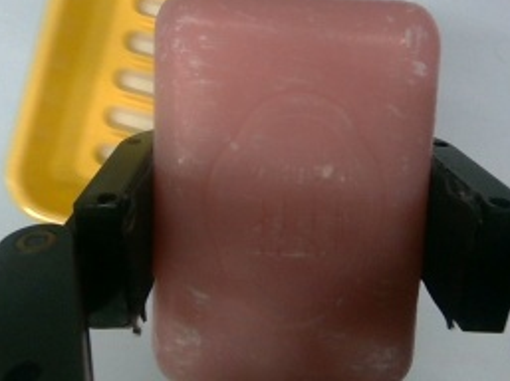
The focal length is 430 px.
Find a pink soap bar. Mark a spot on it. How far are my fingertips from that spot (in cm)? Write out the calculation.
Where the fingertips would meet: pixel (271, 167), depth ≈ 11.2 cm
Pink soap bar: pixel (298, 74), depth ≈ 6.5 cm
Ahead = object depth − fingertip depth = 6.5 − 11.2 = -4.7 cm
Right of the fingertips ≈ 0.0 cm
Down from the fingertips ≈ -1.7 cm
Total distance = √(ahead² + right² + down²) = √((-4.7)² + 0.0² + (-1.7)²) = 5.0 cm
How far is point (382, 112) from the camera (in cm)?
6.6
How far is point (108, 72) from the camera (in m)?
0.190
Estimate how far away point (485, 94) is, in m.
0.200
